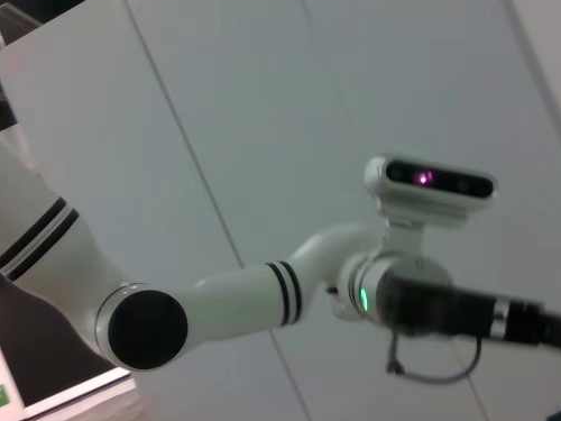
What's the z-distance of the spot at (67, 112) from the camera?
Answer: 61.3 in.
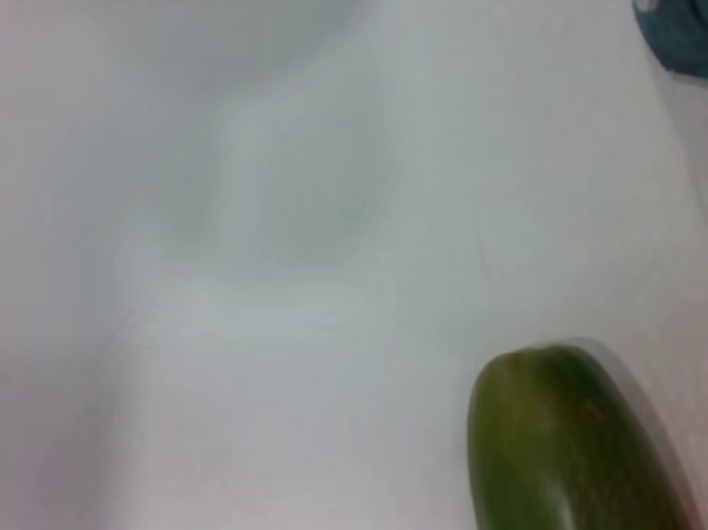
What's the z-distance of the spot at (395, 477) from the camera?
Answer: 9.9 in.
